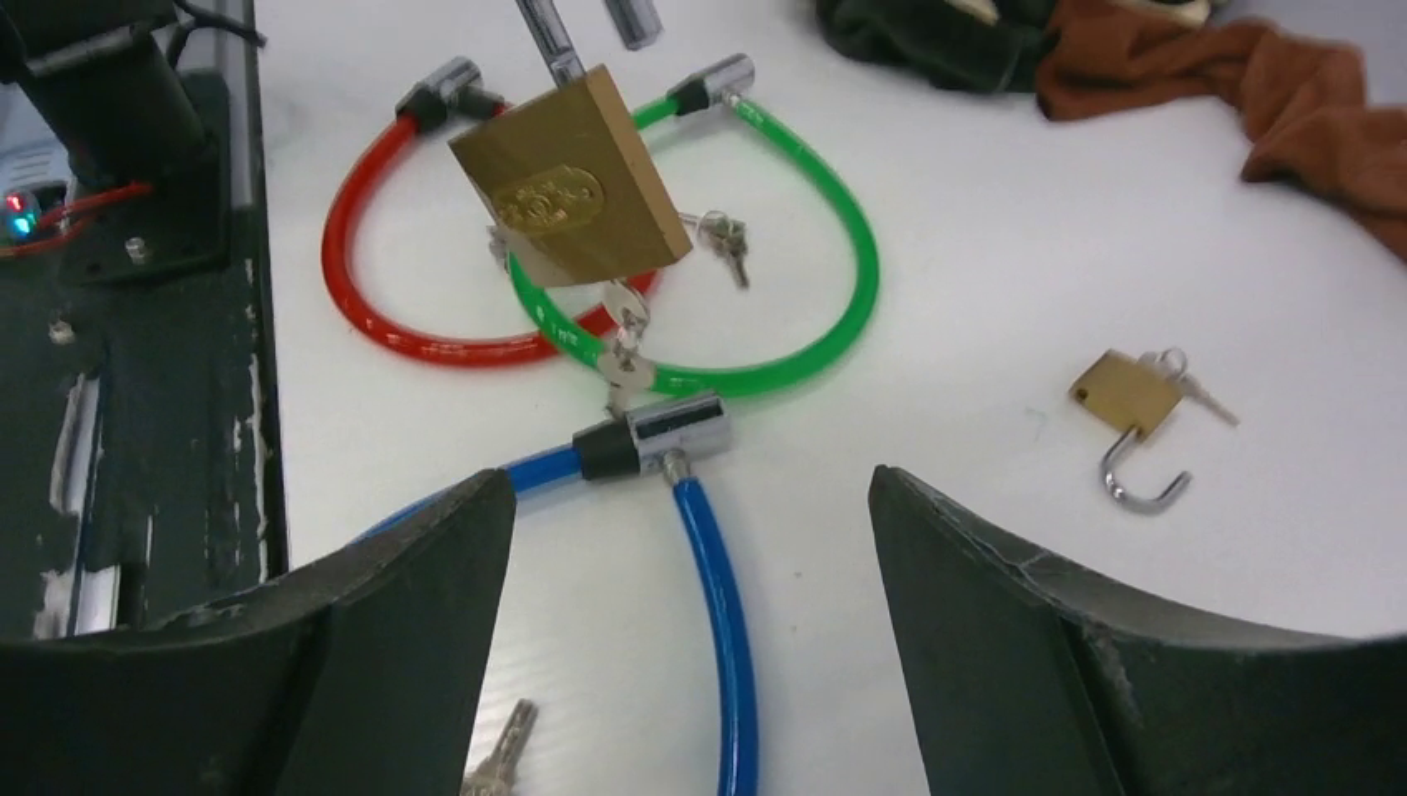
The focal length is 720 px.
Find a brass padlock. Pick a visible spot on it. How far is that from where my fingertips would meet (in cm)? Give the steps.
Where the fingertips would meet: pixel (692, 481), depth ≈ 15.0 cm
Brass padlock: pixel (555, 161), depth ≈ 18.6 cm
Forward = object depth - fingertip depth = 18.6 - 15.0 = 3.6 cm
Right of the fingertips ≈ -3.6 cm
Down from the fingertips ≈ -7.9 cm
Straight-line distance = √(forward² + right² + down²) = √(3.6² + (-3.6)² + (-7.9)²) = 9.4 cm
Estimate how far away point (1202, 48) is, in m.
0.48
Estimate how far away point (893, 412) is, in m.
0.31
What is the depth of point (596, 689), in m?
0.24
